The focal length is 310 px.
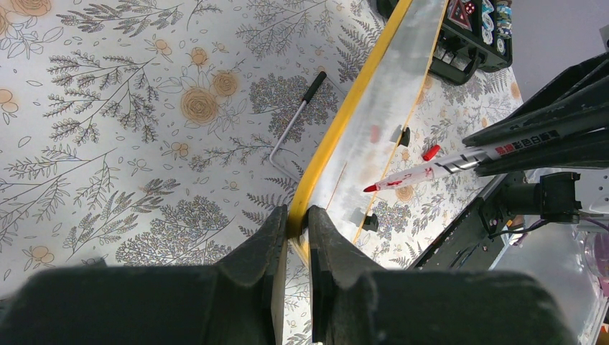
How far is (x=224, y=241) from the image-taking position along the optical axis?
0.333 metres

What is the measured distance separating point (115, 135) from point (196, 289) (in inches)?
12.19

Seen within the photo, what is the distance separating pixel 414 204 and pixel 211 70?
36.0cm

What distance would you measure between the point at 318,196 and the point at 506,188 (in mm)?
626

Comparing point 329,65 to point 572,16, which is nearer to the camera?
point 329,65

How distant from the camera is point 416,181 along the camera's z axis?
15.9 centimetres

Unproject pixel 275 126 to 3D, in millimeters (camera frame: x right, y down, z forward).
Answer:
(-38, -60, 380)

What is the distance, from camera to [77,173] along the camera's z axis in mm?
271

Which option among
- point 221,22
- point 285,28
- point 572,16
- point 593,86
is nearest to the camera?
point 593,86

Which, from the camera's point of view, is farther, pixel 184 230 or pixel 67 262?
pixel 184 230

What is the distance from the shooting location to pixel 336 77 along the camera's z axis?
43.8 centimetres

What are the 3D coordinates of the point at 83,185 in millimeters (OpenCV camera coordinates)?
(-198, 9, 273)

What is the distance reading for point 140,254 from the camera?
29.0 centimetres

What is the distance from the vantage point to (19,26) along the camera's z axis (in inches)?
10.23

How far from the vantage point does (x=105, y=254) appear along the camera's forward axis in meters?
0.276

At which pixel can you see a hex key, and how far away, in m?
[312,88], 0.409 m

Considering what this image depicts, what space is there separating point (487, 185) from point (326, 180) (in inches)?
23.35

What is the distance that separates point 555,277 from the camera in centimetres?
73.6
